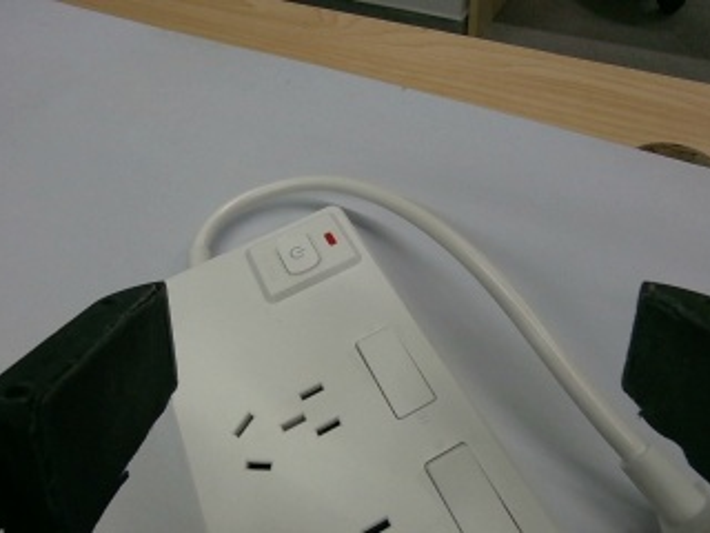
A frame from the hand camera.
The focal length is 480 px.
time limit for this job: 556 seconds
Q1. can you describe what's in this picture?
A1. a white power strip with a power button, a small red indicator and some socket holes sits on a pale surface. its thick white cord curves around behind it and down the right side. dark gripper fingers show at the left and right edges, and there's a strip of light wood along the back.

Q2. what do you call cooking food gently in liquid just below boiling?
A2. simmering

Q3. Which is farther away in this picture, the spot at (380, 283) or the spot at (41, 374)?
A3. The spot at (380, 283).

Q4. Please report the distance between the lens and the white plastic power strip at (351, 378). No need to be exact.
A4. The white plastic power strip at (351, 378) sits about 15 centimetres away.

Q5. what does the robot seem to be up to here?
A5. reaching toward a power strip, maybe to press its switch

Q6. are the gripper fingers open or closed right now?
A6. open, fingers wide apart

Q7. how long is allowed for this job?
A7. 556 seconds

